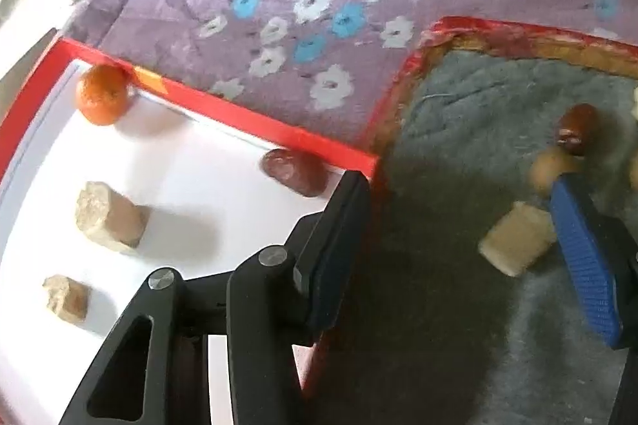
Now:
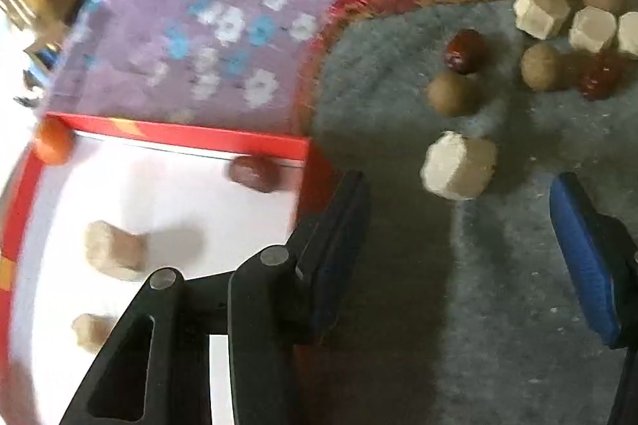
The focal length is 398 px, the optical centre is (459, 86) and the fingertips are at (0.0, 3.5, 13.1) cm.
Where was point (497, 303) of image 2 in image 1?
[538, 404]
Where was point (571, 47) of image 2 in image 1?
out of view
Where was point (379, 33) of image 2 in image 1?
[486, 73]
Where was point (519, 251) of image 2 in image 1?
[573, 357]
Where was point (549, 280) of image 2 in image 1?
[593, 392]
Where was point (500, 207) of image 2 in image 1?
[569, 307]
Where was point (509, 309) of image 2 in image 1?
[548, 412]
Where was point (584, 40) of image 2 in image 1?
out of view
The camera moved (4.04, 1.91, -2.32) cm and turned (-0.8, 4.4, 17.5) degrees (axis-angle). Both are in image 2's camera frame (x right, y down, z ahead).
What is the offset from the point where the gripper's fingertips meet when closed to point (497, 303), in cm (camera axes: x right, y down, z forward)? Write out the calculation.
In image 1: (538, 404)
Lens distortion: too large to triangulate
Depth: about 14.1 cm
Right of the camera: about 1.5 cm
Down from the camera: about 8.6 cm
Offset = (right, down, depth) - fingertips = (1.5, 8.6, 14.1) - (0.0, 3.5, 13.1) = (1.5, 5.1, 1.0) cm
Between the fingers? no
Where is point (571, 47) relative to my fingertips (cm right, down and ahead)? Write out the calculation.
In image 1: out of view, so can't triangulate
Depth: about 20.8 cm
Right of the camera: about 6.0 cm
Down from the camera: about -2.1 cm
Offset = (right, down, depth) - fingertips = (6.0, -2.1, 20.8) - (0.0, 3.5, 13.1) = (6.0, -5.6, 7.7) cm
Between the fingers? no
